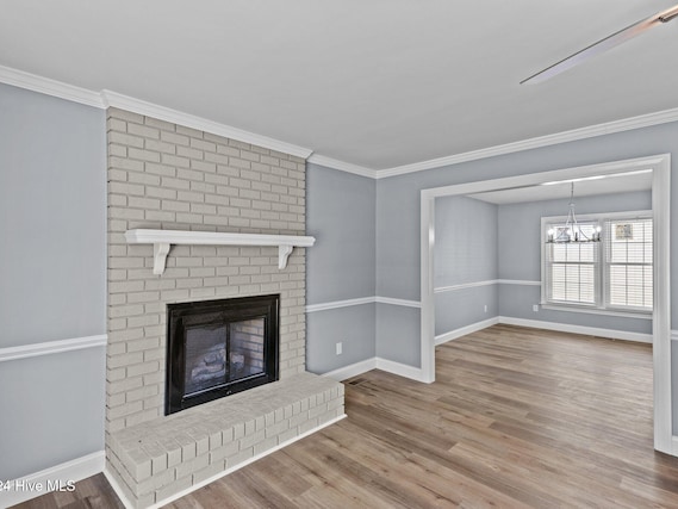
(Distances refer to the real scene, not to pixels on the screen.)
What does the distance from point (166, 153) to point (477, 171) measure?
2894 mm

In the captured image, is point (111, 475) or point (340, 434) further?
point (340, 434)

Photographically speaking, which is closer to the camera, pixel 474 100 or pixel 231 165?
pixel 474 100

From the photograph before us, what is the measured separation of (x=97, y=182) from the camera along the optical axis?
2.55m

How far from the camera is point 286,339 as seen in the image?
3.60m

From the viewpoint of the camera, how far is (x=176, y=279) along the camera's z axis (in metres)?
2.84

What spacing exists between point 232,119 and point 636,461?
12.9 feet

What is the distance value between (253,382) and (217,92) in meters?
2.35

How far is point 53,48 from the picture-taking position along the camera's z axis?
196cm

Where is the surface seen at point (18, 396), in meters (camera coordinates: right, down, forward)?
(-1.92, 0.85, 2.27)

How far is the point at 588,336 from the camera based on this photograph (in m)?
6.31

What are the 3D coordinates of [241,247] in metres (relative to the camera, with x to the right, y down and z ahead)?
(-0.85, -0.06, 3.27)

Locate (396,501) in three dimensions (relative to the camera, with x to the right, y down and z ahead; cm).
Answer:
(35, 149, 223)

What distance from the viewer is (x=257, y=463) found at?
2668 millimetres

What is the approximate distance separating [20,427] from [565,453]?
3.65m

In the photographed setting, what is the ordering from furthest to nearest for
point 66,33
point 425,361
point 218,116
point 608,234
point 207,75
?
point 608,234 → point 425,361 → point 218,116 → point 207,75 → point 66,33

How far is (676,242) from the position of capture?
2665 mm

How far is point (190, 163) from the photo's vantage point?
2.91 metres

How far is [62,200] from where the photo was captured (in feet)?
7.93

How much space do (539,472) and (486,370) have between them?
7.25 ft

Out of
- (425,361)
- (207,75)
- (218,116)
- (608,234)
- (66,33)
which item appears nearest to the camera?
(66,33)

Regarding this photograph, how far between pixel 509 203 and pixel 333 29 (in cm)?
662

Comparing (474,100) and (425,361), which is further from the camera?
(425,361)
